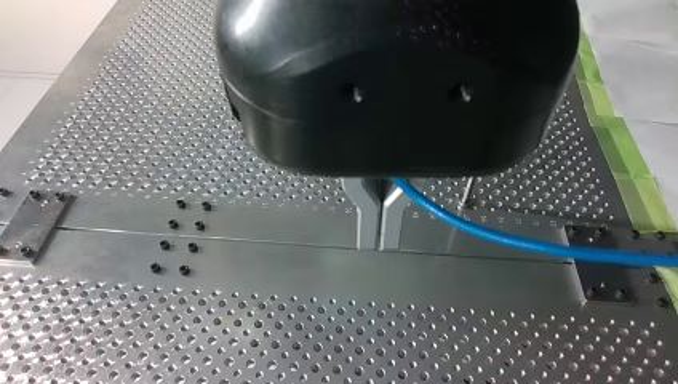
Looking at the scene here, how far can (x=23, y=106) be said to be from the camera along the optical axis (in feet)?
5.858

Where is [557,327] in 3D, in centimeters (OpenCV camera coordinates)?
(21.0, 11.9, 48.2)

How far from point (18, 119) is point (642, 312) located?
196.6 centimetres

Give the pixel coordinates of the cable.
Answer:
(520, 240)

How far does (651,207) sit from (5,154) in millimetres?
809

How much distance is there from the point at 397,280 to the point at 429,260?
1.81 inches

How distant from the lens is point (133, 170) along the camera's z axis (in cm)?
60.9

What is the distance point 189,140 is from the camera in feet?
2.132

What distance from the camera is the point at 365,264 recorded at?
0.524 metres

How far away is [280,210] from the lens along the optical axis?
57.3 cm

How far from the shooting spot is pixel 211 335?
0.466 m

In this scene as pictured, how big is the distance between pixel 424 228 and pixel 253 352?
0.235m

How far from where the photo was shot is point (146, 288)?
1.635 feet

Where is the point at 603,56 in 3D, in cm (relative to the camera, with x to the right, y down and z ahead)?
(43.2, -25.1, 81.4)

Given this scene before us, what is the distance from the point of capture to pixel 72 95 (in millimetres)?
704

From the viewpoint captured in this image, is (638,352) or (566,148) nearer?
(638,352)

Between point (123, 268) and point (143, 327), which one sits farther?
point (123, 268)

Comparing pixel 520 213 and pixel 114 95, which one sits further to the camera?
pixel 114 95
